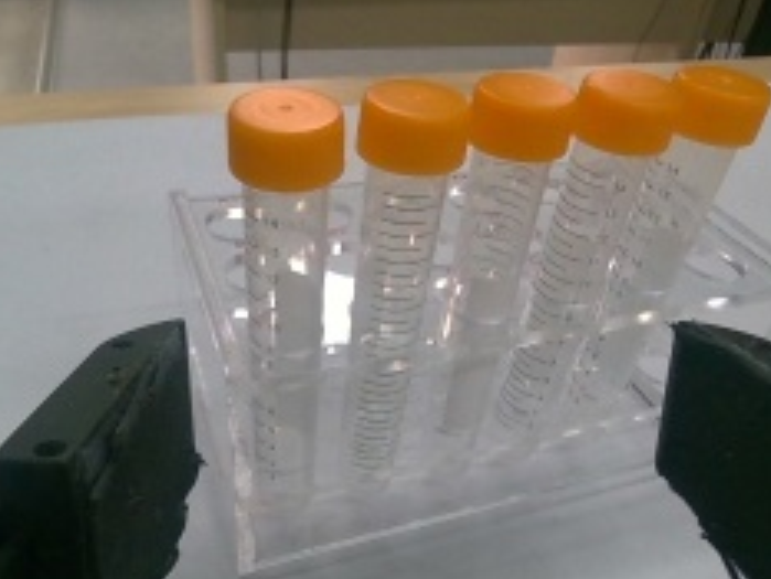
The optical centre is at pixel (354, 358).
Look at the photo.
### Along the camera axes (x right, y down, z forward), how far is the orange-capped tube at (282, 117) from the camera in each direction? Give signed values in metres.
[-0.012, -0.041, 0.124]

